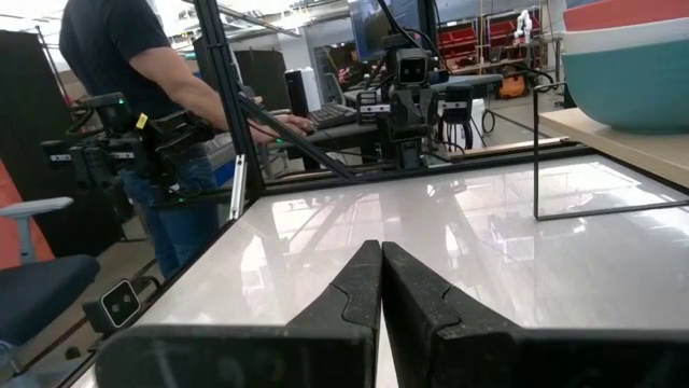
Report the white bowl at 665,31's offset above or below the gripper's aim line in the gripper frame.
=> up 7.8 centimeters
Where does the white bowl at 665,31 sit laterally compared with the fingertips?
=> right 21.5 centimeters
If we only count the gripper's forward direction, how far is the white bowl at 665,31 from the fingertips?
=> about 17.3 centimeters
